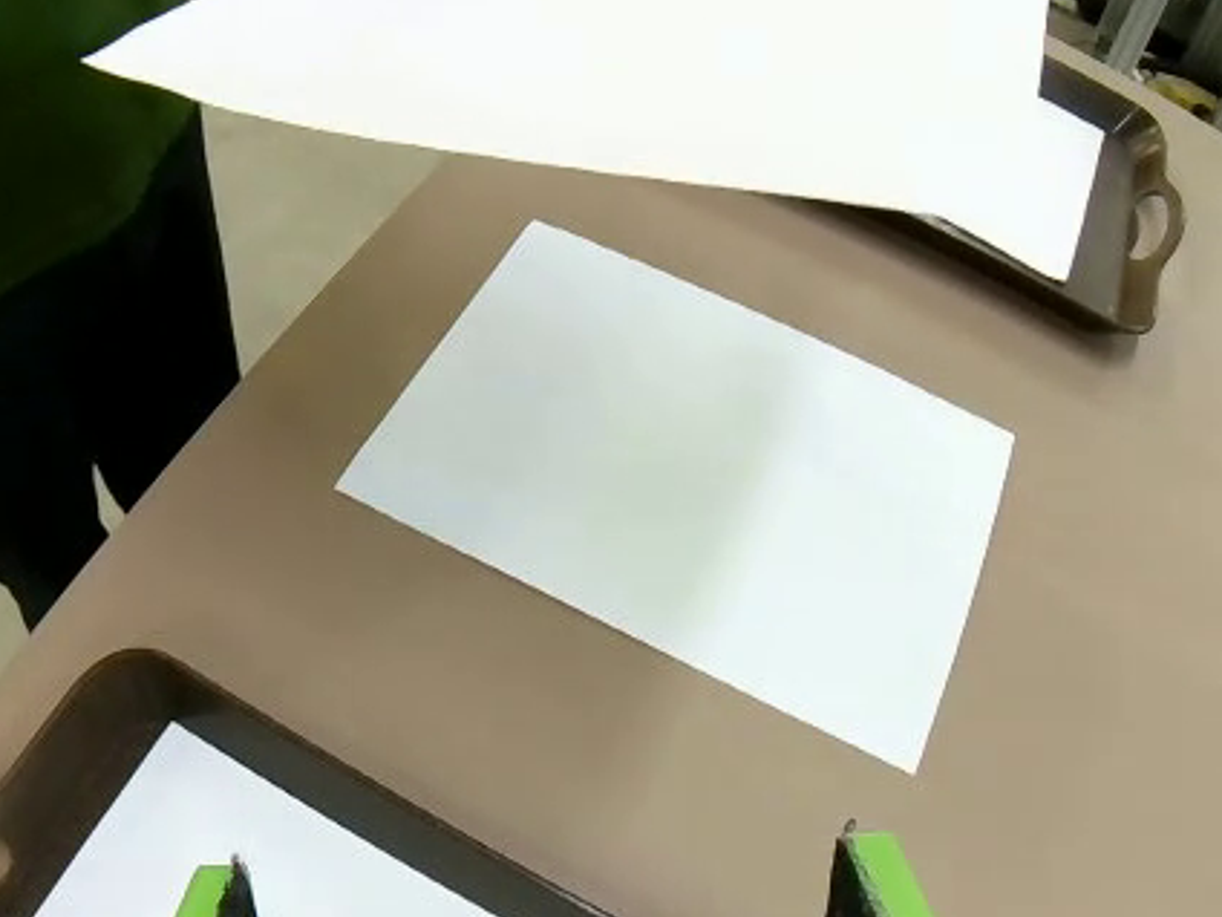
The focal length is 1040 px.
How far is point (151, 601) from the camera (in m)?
0.452
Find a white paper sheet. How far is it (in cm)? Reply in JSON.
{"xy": [672, 462], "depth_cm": 50.1}
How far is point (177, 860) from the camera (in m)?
0.393
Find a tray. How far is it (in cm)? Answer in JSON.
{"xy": [1108, 292], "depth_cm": 57.8}
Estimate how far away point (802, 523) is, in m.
0.488
